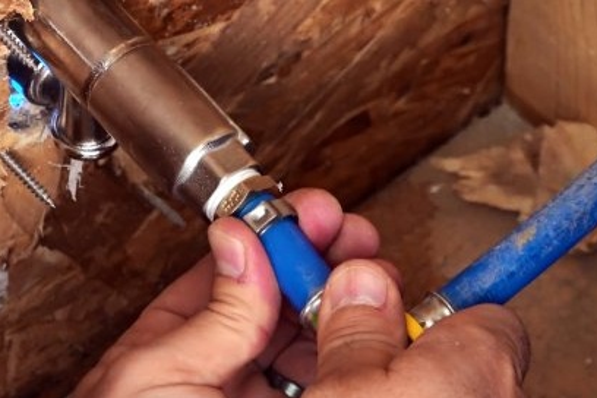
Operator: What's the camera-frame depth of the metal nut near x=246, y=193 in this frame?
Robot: Approximately 0.740 metres
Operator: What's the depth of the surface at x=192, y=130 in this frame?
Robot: Approximately 0.732 metres
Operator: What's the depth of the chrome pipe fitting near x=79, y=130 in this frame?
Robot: Approximately 0.798 metres
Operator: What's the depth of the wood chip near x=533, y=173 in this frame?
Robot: Approximately 1.060 metres
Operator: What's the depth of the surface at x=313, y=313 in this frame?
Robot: Approximately 0.733 metres
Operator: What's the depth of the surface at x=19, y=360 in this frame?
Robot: Approximately 0.917 metres
